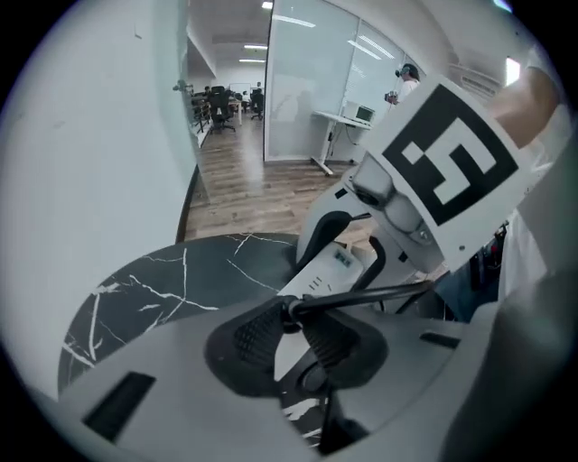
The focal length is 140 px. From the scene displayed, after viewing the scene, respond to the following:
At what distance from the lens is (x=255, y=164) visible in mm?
1720

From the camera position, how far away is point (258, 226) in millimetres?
1105

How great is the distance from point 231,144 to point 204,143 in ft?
2.201

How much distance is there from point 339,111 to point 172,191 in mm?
2190

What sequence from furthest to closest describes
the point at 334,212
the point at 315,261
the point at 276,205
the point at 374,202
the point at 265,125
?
the point at 265,125
the point at 276,205
the point at 315,261
the point at 334,212
the point at 374,202

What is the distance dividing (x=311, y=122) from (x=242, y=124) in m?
2.276

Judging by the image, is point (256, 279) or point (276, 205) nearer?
point (256, 279)

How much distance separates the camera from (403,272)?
0.068 meters

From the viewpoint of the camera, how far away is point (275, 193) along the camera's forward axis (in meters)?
1.374

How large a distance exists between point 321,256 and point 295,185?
1.462m

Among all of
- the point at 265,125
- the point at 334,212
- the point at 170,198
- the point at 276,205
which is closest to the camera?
the point at 334,212

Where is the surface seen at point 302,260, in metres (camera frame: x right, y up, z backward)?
(0.015, -0.032, -0.145)

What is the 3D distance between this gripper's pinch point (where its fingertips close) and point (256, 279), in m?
0.064

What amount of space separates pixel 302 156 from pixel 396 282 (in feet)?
7.183

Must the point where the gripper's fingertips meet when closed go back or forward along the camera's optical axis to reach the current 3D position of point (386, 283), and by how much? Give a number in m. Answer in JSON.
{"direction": "back", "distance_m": 0.033}

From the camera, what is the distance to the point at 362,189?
0.063 metres

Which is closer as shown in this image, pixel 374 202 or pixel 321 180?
pixel 374 202

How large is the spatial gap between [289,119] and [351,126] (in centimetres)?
81.3

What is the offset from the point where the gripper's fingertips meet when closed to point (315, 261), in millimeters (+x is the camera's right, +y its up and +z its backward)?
(22, 21, -34)

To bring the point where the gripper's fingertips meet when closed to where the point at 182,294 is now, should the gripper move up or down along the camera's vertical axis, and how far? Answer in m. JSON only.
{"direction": "down", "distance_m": 0.021}

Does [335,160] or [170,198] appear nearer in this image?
[170,198]

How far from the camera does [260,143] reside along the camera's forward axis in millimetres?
2224

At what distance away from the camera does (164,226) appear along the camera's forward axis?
719mm

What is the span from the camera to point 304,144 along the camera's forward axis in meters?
1.771

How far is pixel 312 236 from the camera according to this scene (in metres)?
0.128

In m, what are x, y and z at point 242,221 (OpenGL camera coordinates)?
(-0.386, 0.082, -1.116)

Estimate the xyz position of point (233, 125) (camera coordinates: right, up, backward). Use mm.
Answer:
(-1334, 2578, -2700)
